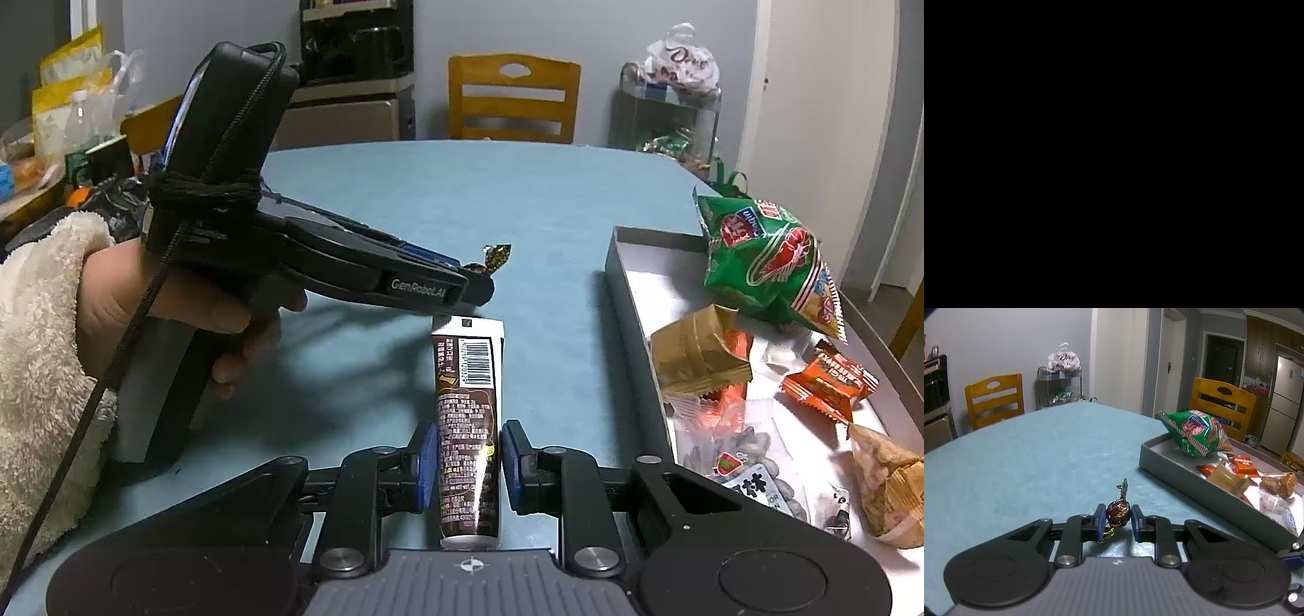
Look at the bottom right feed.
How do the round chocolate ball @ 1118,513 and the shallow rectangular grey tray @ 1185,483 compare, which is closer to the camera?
round chocolate ball
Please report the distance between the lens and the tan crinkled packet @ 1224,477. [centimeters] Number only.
19.6
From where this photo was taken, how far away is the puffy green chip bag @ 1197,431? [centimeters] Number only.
26.2
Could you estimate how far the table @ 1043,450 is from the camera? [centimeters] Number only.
31.3
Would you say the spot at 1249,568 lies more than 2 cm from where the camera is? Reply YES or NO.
YES
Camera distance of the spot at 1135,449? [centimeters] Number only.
33.2
